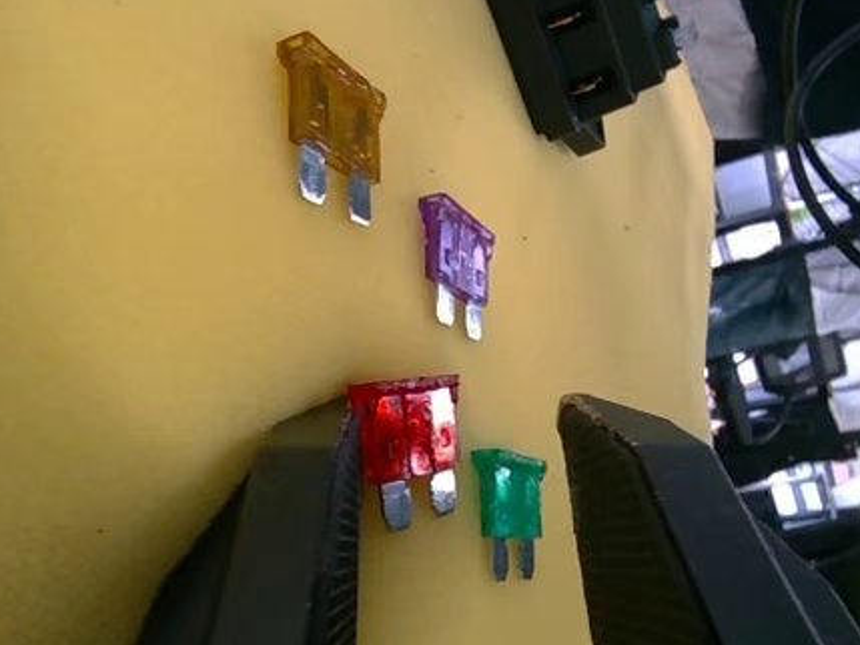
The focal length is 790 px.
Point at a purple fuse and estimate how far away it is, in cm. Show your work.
Pixel: (456, 253)
Edge pixels: (454, 199), (468, 337)
Apparent size = √((468 - 454)² + (337 - 199)²) = 139 px
Actual size ≈ 2.4 cm
Depth = focal length · actual size / apparent size = 790 · 2.4 / 139 = 13.6 cm
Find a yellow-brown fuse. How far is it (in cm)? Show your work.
Pixel: (329, 115)
Edge pixels: (327, 46), (351, 218)
Apparent size = √((351 - 327)² + (218 - 46)²) = 174 px
Actual size ≈ 2.3 cm
Depth = focal length · actual size / apparent size = 790 · 2.3 / 174 = 10.4 cm
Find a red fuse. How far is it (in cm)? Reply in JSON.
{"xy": [405, 437], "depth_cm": 10.3}
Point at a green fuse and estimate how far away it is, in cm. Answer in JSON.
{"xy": [506, 501], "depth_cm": 12.6}
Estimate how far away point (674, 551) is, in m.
0.06
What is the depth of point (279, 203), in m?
0.10
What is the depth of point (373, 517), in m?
0.10
